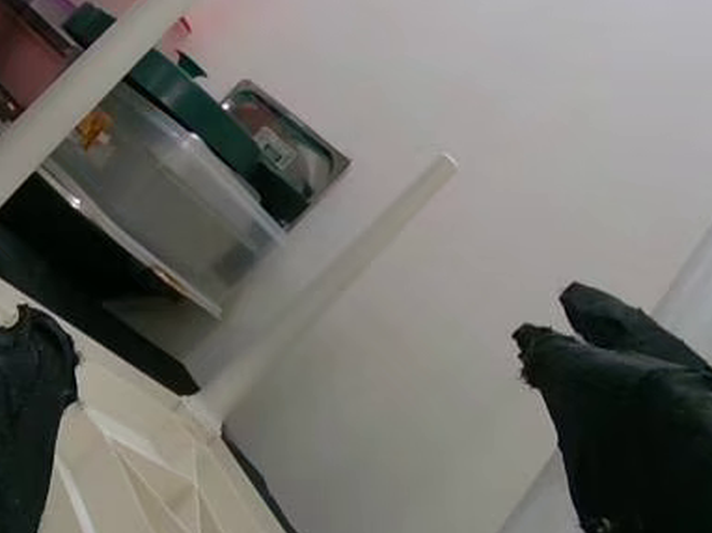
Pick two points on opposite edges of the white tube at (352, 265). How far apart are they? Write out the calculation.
Physical size ≈ 37.6 cm
Opposite edges: (203, 415), (456, 162)
Size in the image = √((456 − 203)² + (415 − 162)²) = 358 px
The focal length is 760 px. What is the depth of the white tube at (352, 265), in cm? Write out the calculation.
Distance = focal length × physical size / size in the image = 760 × 37.6 / 358 = 79.8 cm
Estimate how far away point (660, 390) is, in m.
0.076
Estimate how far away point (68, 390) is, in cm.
10.2
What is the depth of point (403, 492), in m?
0.860
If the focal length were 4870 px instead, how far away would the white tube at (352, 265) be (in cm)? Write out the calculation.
Distance = focal length × physical size / size in the image = 4870 × 37.6 / 358 = 511.5 cm
